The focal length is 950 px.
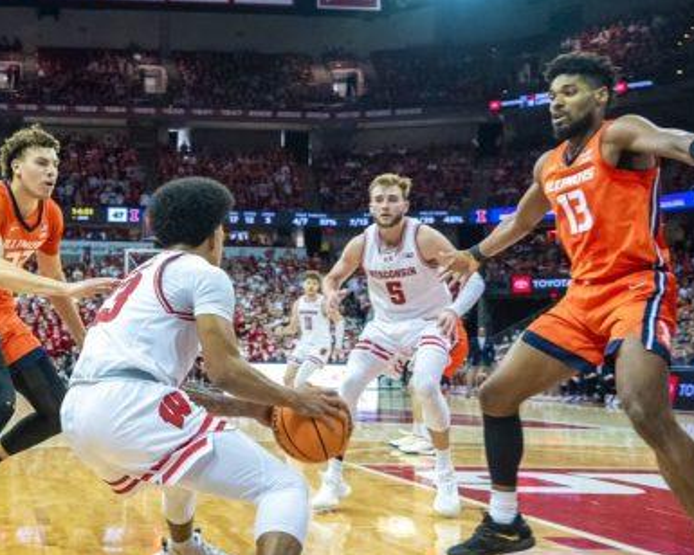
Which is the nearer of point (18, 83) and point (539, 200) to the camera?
point (539, 200)

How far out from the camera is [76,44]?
38.4 m

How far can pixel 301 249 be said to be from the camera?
36.3m

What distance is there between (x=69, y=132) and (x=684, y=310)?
2436 centimetres

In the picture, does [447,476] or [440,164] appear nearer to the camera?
[447,476]

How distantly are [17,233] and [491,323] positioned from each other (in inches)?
1288

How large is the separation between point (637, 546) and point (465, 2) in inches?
1430

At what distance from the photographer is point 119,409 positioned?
304cm

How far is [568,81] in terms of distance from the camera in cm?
443

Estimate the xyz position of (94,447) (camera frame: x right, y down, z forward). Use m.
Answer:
(-0.85, 0.57, 3.13)

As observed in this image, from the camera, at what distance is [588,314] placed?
169 inches

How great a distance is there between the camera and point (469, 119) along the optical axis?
38.0 metres

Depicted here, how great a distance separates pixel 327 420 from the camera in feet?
10.3

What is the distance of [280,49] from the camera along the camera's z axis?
1565 inches

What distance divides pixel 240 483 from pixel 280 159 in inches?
1398

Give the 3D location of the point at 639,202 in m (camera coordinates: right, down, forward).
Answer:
(1.26, -0.32, 4.19)

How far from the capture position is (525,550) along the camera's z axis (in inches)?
183

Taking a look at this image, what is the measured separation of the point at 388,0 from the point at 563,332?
35.0m

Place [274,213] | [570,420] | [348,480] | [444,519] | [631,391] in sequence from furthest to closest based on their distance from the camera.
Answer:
[274,213] > [570,420] > [348,480] > [444,519] > [631,391]

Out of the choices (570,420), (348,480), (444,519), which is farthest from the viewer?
(570,420)

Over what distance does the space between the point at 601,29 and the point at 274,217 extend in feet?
44.9

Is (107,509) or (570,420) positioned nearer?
(107,509)

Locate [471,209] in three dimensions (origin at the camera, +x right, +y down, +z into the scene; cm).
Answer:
(462, -250, 3570)
